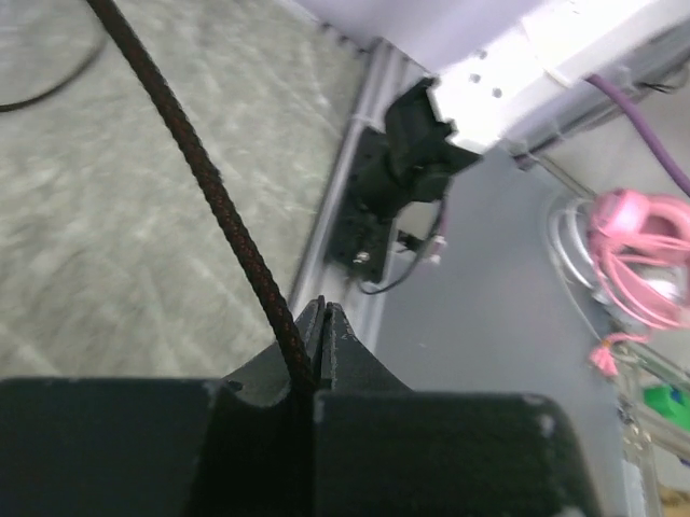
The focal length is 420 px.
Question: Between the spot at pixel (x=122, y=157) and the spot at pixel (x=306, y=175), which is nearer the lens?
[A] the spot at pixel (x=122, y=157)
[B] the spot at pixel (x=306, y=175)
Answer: [A]

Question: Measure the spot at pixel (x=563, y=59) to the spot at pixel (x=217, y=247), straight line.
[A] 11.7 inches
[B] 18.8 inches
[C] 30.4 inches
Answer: [A]

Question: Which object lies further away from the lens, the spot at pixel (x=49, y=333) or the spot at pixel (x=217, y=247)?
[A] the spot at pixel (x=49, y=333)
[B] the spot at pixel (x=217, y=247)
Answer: [B]

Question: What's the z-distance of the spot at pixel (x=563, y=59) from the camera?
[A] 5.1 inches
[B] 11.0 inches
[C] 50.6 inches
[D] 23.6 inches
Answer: [B]

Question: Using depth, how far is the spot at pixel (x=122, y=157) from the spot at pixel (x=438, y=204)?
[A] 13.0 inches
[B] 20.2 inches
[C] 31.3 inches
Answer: [A]

